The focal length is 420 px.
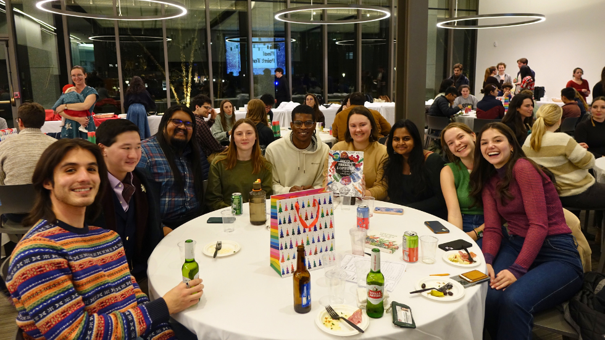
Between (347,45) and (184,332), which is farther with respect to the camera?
(347,45)

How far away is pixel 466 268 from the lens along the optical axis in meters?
1.81

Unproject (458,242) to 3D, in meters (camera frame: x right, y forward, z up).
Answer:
(0.77, 2.05, -0.36)

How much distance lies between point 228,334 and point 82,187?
728 millimetres

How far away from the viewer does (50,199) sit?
4.83 ft

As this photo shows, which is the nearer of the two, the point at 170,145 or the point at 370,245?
the point at 370,245

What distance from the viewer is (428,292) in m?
1.59

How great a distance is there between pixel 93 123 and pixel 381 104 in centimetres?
600

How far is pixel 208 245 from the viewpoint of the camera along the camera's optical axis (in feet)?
6.84

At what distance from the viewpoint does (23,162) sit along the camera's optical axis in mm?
3389

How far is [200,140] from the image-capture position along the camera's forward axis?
4.41 metres

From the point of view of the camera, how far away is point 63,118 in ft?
19.1

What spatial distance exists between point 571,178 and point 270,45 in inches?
363

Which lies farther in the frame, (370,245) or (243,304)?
(370,245)

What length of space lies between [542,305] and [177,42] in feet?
33.9

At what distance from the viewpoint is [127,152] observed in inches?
88.2

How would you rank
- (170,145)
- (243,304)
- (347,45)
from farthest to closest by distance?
(347,45)
(170,145)
(243,304)

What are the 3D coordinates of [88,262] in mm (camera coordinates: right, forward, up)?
(-732, 1428, -317)

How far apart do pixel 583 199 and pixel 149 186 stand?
3.18 m

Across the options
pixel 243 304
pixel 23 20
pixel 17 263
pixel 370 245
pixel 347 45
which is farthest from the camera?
pixel 347 45

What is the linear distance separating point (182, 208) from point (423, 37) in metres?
2.71

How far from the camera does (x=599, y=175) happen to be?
3.49m

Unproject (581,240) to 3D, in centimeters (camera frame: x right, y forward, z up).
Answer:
(162, 243, -41)
